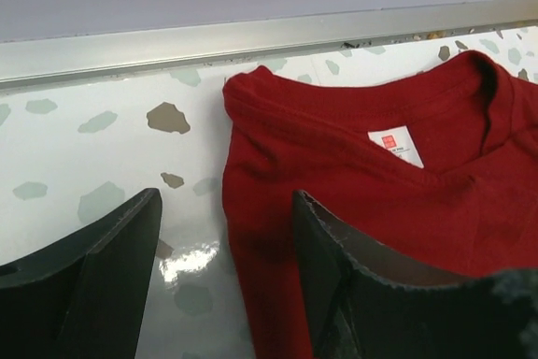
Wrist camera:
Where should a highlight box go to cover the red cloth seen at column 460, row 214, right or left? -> Right.
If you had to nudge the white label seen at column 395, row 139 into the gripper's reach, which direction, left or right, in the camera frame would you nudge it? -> Left.
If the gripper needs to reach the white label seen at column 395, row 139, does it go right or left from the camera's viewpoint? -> Right.
